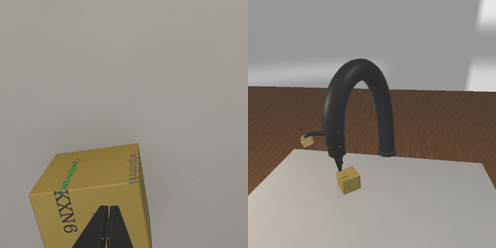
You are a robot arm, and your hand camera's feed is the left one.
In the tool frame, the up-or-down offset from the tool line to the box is 0.7 cm up.
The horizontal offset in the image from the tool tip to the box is 1.3 cm left.
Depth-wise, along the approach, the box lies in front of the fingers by 1.2 cm.
